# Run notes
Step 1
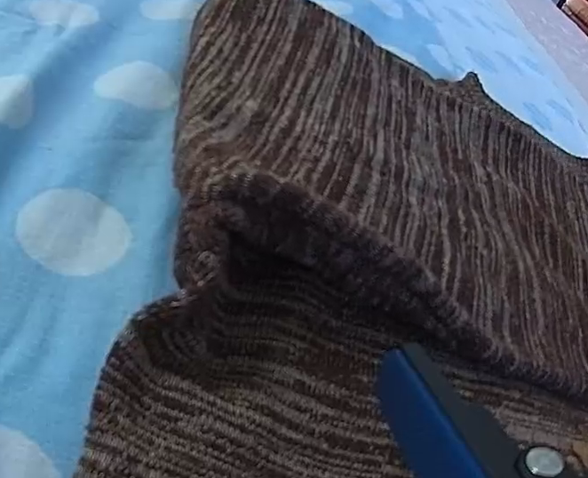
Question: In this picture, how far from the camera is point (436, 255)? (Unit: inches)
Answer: 7.2

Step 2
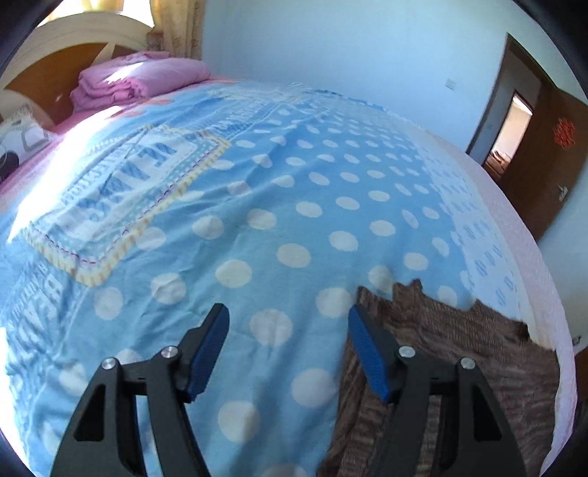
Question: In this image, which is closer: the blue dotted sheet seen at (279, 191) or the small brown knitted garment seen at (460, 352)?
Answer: small brown knitted garment

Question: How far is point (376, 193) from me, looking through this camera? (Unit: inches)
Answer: 12.1

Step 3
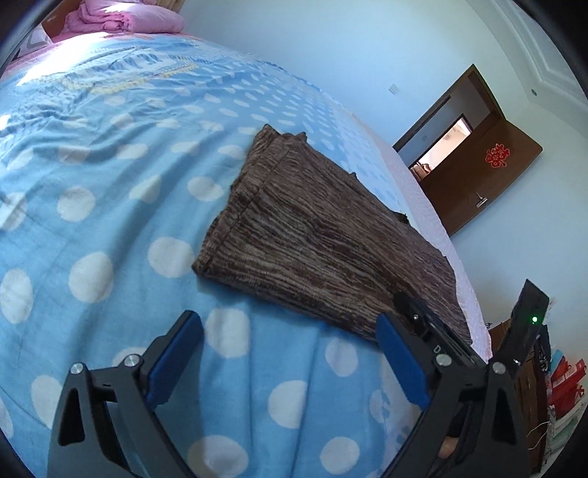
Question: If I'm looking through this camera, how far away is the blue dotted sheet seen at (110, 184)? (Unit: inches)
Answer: 4.7

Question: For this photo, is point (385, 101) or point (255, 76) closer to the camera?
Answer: point (255, 76)

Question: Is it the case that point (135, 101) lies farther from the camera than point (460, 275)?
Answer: No

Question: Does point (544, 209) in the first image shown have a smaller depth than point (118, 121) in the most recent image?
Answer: No

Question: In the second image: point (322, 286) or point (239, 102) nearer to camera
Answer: point (322, 286)

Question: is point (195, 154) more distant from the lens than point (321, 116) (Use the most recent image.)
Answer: No

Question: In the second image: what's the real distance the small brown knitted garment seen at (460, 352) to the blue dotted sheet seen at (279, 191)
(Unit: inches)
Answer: 10.8

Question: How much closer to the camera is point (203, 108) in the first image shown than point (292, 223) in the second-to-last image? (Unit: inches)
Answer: 2.7

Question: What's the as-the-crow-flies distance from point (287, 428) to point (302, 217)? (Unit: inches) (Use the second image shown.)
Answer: 8.2

